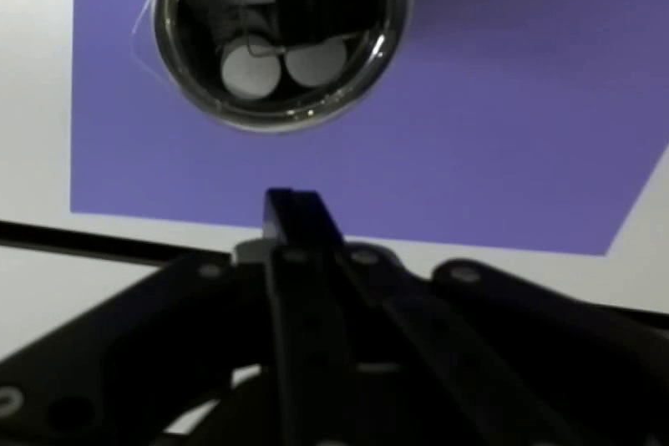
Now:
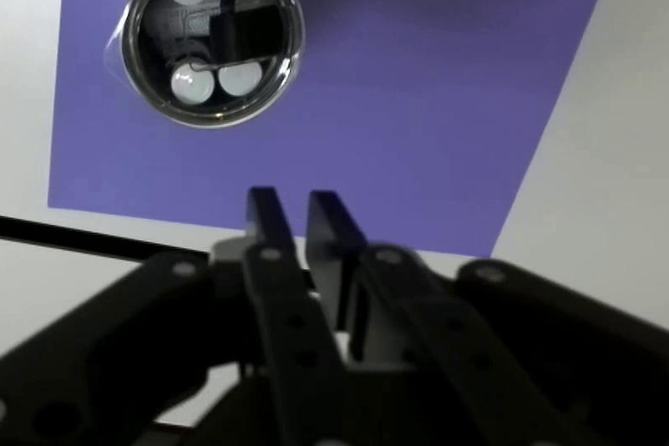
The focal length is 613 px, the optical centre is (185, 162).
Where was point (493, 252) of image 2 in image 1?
[608, 251]
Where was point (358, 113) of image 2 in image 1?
[451, 90]
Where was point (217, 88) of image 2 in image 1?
[285, 78]
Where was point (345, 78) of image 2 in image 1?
[436, 48]
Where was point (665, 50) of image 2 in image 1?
out of view
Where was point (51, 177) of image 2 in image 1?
[72, 182]
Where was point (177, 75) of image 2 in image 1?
[230, 62]
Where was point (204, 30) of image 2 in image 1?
out of view
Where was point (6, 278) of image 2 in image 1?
[27, 291]
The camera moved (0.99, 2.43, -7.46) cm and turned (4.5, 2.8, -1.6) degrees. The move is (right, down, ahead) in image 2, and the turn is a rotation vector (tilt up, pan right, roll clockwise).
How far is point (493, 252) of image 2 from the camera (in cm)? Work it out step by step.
Same point in image 1: (608, 251)
Lens distortion: small
Without the rotation = (608, 251) rotated by (-4.5, -2.8, 1.6) degrees = (568, 308)
Disparity in x = 568 - 493 = 75 px
Pixels from centre = 568 - 185 = 383 px
Depth = (focal length * move right - pixels from centre * move ahead) / disparity = (613 * 0.99 - 383 * (-7.46)) / 75 = (606.87 - (-2857.18)) / 75 = 3464.05 / 75 = 46.2 cm
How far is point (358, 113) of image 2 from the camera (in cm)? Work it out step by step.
Same point in image 1: (451, 90)
Lens distortion: small
Without the rotation = (451, 90) rotated by (-4.5, -2.8, 1.6) degrees = (416, 146)
Disparity in x = 416 - 358 = 58 px
Pixels from centre = 416 - 185 = 231 px
Depth = (focal length * move right - pixels from centre * move ahead) / disparity = (613 * 0.99 - 231 * (-7.46)) / 58 = (606.87 - (-1723.26)) / 58 = 2330.13 / 58 = 40.2 cm
